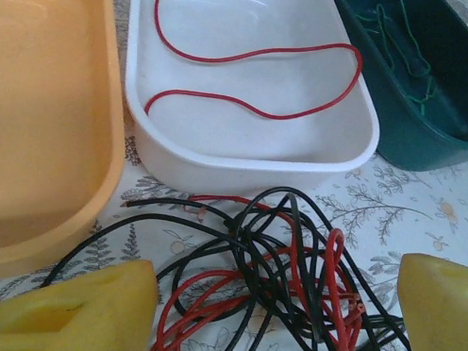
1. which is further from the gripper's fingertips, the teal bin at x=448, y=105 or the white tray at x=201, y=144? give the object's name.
teal bin
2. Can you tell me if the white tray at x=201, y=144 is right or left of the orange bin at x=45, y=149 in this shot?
right
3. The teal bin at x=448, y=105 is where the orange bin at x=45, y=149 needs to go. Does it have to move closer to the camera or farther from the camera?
farther
